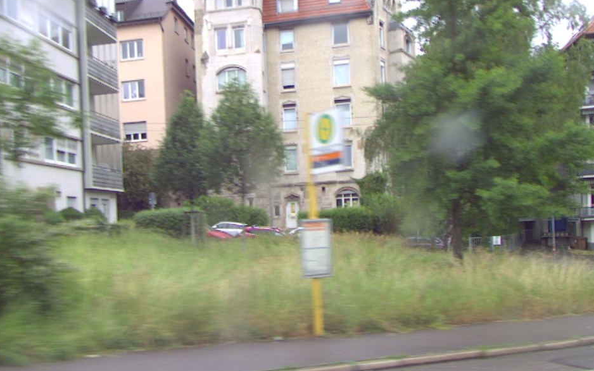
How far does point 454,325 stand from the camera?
37.8 ft

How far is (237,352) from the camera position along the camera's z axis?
894 cm

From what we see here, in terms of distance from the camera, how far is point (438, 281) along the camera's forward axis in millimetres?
12528

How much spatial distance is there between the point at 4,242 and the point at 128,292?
5.88ft

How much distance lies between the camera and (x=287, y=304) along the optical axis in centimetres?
993

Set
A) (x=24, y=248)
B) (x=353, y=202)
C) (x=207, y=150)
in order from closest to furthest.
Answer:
(x=24, y=248) < (x=207, y=150) < (x=353, y=202)

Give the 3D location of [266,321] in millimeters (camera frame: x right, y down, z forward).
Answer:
(-468, 2009, 9430)

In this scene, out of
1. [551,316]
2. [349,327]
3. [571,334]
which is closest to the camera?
[349,327]

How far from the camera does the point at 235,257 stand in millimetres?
15673

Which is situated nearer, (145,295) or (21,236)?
(21,236)

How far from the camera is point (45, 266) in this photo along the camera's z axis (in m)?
8.83

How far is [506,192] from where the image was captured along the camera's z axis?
52.0ft

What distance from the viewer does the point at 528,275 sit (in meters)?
14.5

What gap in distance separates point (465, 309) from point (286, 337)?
4.54 metres

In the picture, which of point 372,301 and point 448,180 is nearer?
point 372,301

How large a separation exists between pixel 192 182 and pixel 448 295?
40.7 ft

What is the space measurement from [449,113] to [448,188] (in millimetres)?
1937

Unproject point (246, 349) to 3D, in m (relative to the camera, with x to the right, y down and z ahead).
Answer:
(-0.77, 2.38, 9.24)

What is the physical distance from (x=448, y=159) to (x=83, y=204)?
819 inches

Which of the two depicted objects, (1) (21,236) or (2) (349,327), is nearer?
(1) (21,236)

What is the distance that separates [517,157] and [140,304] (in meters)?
12.5

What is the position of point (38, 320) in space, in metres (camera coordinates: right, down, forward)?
(-3.59, 1.80, 8.23)

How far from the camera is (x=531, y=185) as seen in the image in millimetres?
15740
